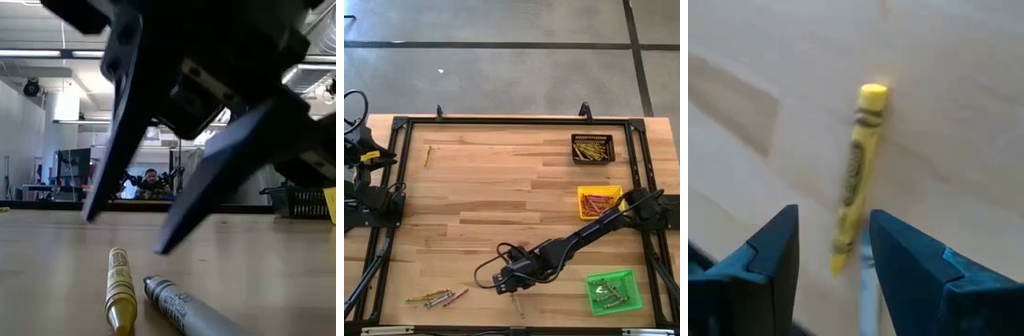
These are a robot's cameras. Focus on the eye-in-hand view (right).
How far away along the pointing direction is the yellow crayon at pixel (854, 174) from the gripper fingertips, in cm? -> 1.4
